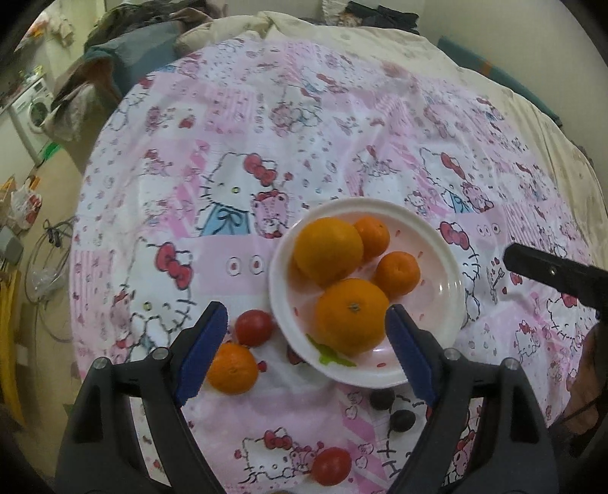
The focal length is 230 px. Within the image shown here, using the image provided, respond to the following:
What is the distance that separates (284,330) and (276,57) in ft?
1.84

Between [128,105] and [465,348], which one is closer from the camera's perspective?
[465,348]

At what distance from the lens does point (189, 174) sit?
256 millimetres

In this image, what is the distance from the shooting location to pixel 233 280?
20.8 cm

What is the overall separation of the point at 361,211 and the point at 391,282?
0.09 meters

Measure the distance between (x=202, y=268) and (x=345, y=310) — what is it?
5.27 inches

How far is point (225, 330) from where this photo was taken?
0.10 meters

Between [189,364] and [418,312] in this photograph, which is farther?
[418,312]

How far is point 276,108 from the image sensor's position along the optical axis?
1.169ft

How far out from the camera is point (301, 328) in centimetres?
19.0

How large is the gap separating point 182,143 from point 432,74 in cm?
94.8

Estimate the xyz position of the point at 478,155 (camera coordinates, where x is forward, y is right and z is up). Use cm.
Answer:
(34.3, 34.1, 17.3)

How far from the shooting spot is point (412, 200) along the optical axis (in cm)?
28.4

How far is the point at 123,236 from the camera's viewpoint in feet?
0.66

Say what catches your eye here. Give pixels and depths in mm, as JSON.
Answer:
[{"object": "oranges", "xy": [328, 250], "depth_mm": 192}, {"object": "plate", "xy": [448, 266], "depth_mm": 222}]

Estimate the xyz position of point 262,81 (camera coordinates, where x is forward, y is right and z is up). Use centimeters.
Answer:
(38.8, -8.8, 33.1)

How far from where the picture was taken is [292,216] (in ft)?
0.83
